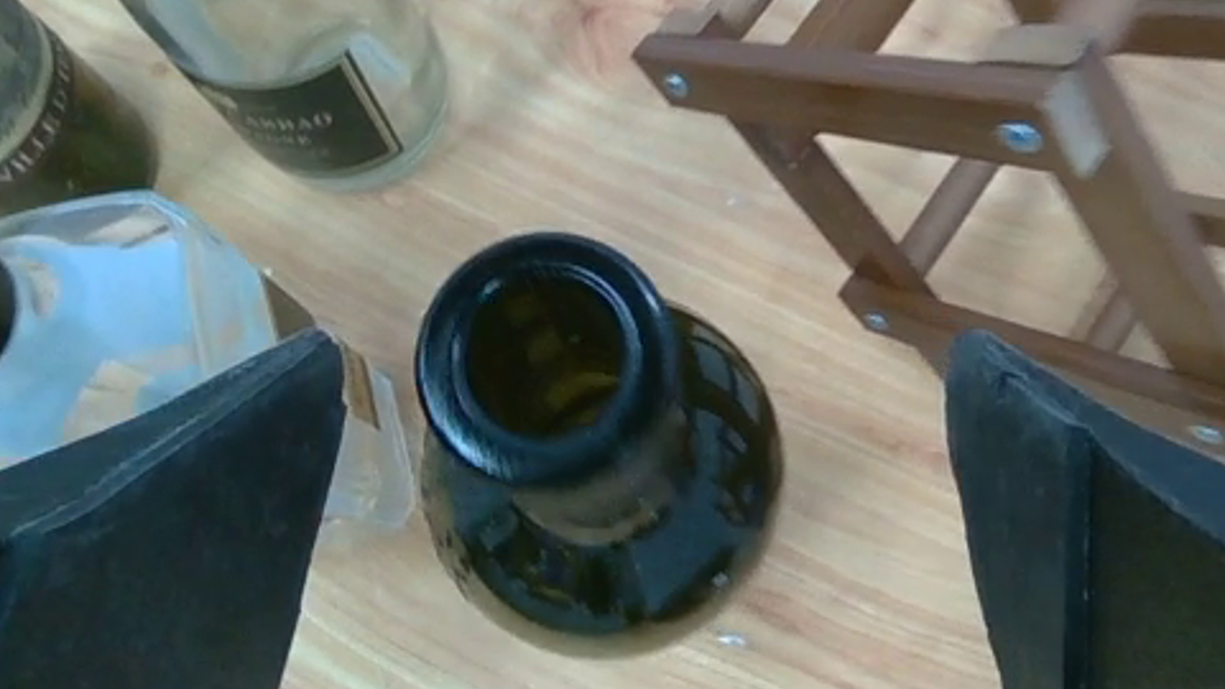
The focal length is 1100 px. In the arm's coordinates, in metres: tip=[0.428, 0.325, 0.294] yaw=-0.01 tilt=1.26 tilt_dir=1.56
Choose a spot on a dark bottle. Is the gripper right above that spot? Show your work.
Dark bottle: pixel (611, 445)
Going straight down, the gripper lands at: (642, 359)
Gap right in the image ≈ -0.003 m
Gap up in the image ≈ -0.014 m
Image right, in the arm's axes = (cos(yaw), sin(yaw)) = (cos(-0.01), sin(-0.01)) = (1.000, -0.010)
Image up, in the arm's axes = (-sin(yaw), cos(yaw)) = (0.010, 1.000)
Move = gap right · image right + gap up · image up = -0.003 · (1.000, -0.010) + (-0.014) · (0.010, 1.000) = (-0.003, -0.014) m
New position = tip + move = (0.428, 0.325) + (-0.003, -0.014) = (0.425, 0.311) m
Length of the move = √((-0.003)² + (-0.014)²) = 0.014 m
Lined up (within 0.02 m)? 0.014 < 0.02, so yes
